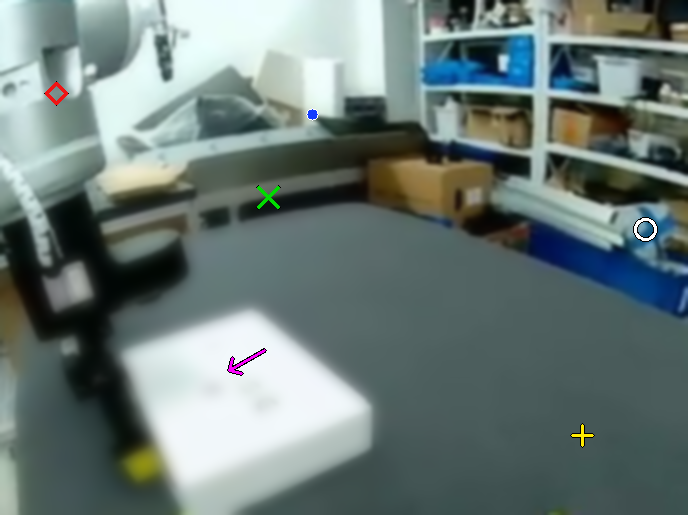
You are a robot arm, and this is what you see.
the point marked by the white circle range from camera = 7.1 feet
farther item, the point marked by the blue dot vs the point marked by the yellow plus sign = the point marked by the blue dot
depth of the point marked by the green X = 8.2 feet
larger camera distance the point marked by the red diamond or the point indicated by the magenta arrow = the point indicated by the magenta arrow
